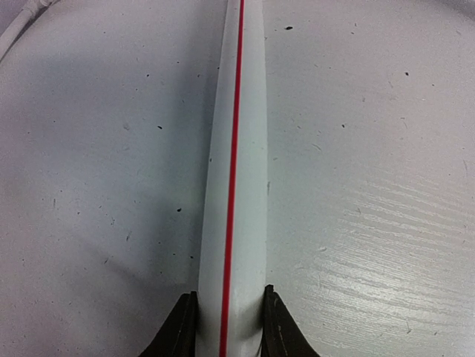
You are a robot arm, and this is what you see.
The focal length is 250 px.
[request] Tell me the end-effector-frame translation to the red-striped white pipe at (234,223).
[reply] Right by 1 mm / up by 25 mm / forward by 20 mm
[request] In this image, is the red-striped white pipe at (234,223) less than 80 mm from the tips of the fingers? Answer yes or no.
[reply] Yes
